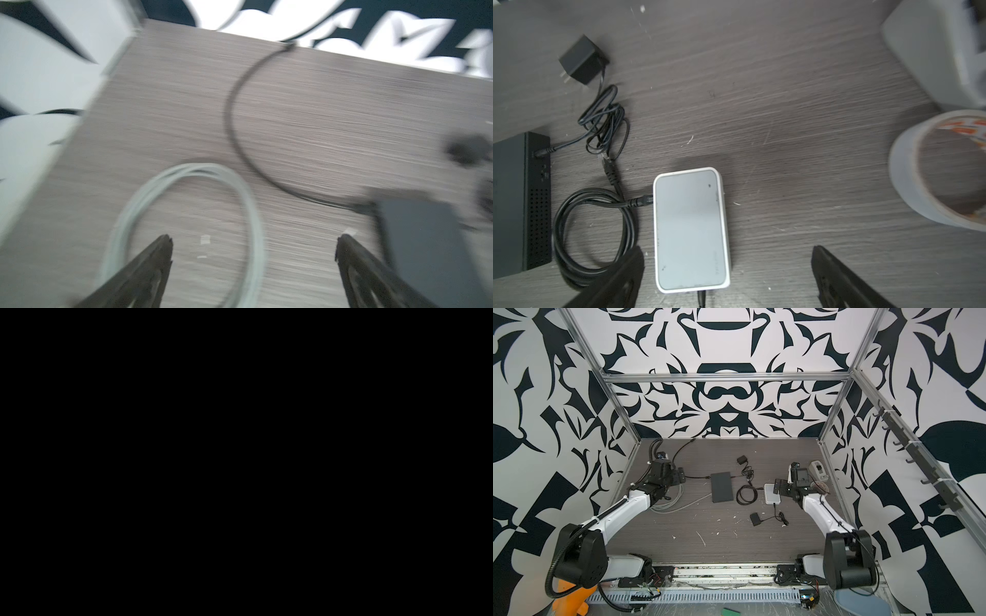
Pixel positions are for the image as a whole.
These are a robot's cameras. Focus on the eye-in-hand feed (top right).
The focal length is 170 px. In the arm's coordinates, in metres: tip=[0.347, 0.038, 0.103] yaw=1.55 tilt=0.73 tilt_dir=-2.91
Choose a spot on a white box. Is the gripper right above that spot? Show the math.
White box: at (690, 229)
Spot straight below the gripper: (746, 228)
Offset right in the image ~ -0.050 m
Offset up in the image ~ 0.002 m
Image right, in the arm's axes = (cos(yaw), sin(yaw)) = (cos(1.55), sin(1.55)) = (0.021, 1.000)
Image up, in the arm's axes = (-sin(yaw), cos(yaw)) = (-1.000, 0.021)
Move = offset right * image right + offset up * image up = -0.050 * (0.021, 1.000) + 0.002 * (-1.000, 0.021) = (-0.003, -0.050) m
Goal = tip + move = (0.347, 0.038) + (-0.003, -0.050) = (0.344, -0.012) m
Length of the move = sqrt((-0.003)**2 + (-0.050)**2) = 0.050 m
Lined up (within 0.02 m)? 0.050 >= 0.02, so no
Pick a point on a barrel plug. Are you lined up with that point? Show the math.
Barrel plug: at (542, 153)
Spot straight below the gripper: (746, 228)
Offset right in the image ~ -0.263 m
Offset up in the image ~ 0.085 m
Image right, in the arm's axes = (cos(yaw), sin(yaw)) = (cos(1.55), sin(1.55)) = (0.021, 1.000)
Image up, in the arm's axes = (-sin(yaw), cos(yaw)) = (-1.000, 0.021)
Move = offset right * image right + offset up * image up = -0.263 * (0.021, 1.000) + 0.085 * (-1.000, 0.021) = (-0.091, -0.261) m
Goal = tip + move = (0.347, 0.038) + (-0.091, -0.261) = (0.256, -0.223) m
Length of the move = sqrt((-0.091)**2 + (-0.261)**2) = 0.276 m
Lined up (within 0.02 m)? 0.276 >= 0.02, so no
